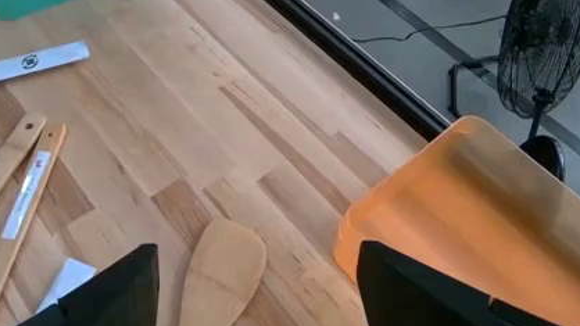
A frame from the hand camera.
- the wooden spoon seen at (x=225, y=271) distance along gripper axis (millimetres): 236
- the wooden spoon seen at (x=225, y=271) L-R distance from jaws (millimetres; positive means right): -10
